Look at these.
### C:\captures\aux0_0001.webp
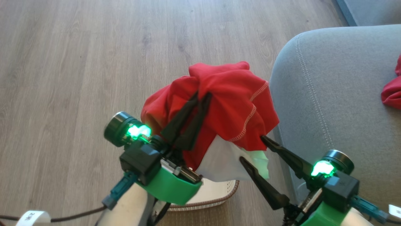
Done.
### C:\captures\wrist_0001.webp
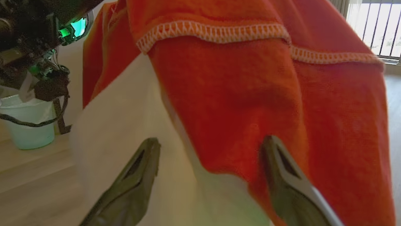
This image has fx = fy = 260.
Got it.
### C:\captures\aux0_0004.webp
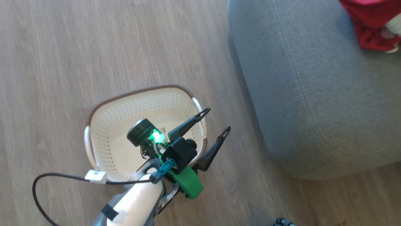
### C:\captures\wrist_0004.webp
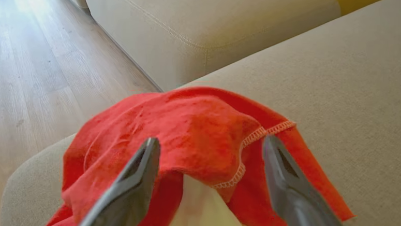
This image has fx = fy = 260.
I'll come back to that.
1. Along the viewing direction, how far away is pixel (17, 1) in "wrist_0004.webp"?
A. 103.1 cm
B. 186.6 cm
B. 186.6 cm
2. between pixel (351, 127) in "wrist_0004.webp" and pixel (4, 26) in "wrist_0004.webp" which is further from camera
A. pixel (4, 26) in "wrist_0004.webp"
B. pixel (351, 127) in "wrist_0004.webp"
A. pixel (4, 26) in "wrist_0004.webp"
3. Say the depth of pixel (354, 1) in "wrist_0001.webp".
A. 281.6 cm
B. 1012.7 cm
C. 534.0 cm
A. 281.6 cm
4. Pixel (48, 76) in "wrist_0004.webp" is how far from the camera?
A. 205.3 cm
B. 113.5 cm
B. 113.5 cm
